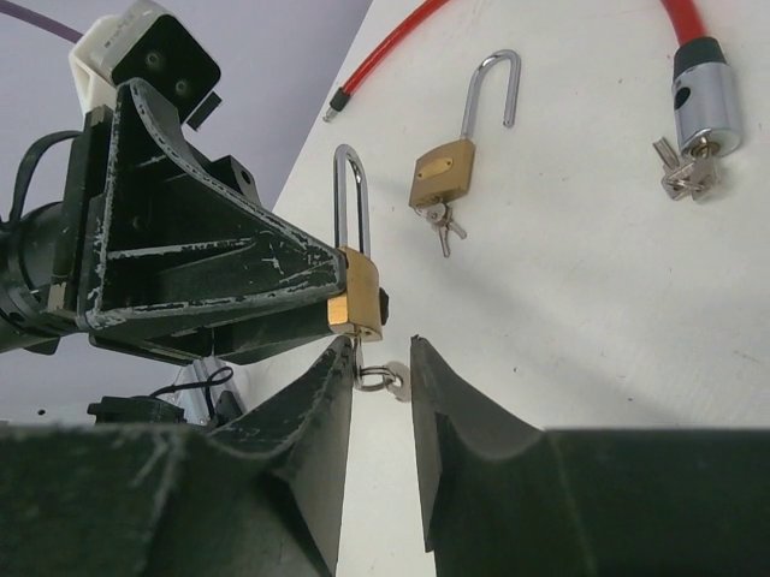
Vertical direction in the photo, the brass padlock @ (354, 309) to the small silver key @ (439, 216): up.
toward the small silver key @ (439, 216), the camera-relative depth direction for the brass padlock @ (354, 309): farther
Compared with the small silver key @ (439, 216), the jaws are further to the left in the image.
